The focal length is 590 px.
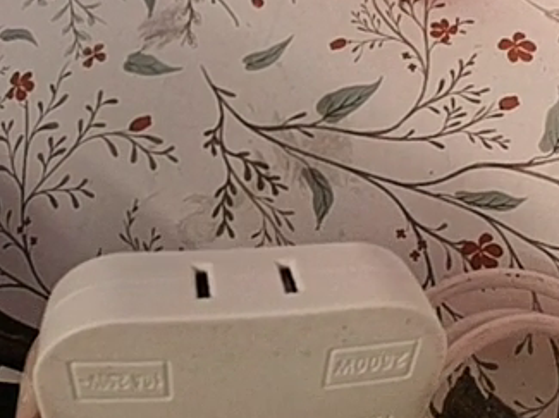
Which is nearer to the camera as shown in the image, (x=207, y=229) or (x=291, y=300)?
(x=291, y=300)

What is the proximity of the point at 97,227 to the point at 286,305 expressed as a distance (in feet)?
0.63

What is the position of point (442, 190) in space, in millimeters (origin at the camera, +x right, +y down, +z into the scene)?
(67, -7, 234)

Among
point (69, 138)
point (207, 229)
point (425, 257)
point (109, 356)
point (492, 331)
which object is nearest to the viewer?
point (109, 356)

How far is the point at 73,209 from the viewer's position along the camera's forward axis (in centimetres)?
26.2

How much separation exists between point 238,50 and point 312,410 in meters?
0.21

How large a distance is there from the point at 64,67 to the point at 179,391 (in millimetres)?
249

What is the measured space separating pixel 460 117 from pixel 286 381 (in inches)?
7.24

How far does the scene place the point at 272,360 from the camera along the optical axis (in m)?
0.08

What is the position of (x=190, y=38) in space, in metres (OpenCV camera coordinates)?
(-0.044, -0.084, 0.280)

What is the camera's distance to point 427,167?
23.8cm

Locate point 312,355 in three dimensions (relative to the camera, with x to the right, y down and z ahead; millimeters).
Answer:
(5, 22, 85)

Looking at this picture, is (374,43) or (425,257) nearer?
(425,257)

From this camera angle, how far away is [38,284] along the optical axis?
253mm

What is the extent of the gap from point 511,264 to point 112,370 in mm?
180

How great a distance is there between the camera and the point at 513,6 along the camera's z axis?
0.830 feet

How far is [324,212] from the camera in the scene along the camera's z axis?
24.1 centimetres

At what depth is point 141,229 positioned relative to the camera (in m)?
0.25

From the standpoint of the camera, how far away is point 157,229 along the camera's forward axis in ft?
0.82

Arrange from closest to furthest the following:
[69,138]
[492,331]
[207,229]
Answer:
[492,331], [207,229], [69,138]

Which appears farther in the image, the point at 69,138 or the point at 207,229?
the point at 69,138

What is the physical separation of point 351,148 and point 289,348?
171 millimetres

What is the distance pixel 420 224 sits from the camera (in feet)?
0.76
